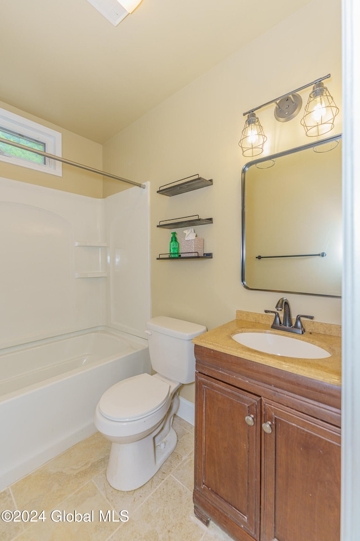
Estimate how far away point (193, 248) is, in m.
1.65
